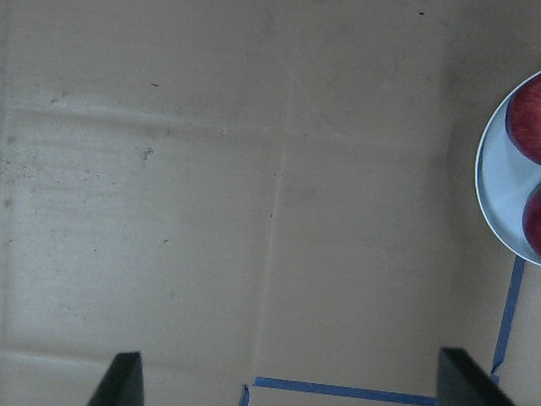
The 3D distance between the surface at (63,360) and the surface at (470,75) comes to 457 mm.
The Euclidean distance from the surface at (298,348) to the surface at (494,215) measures 215 mm.
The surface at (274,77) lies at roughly 421 mm from the camera.
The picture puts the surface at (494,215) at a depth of 438 mm.
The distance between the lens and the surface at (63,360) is 463 mm.
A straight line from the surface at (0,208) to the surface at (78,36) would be 172 mm long.
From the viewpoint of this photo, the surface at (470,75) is 425 mm away.
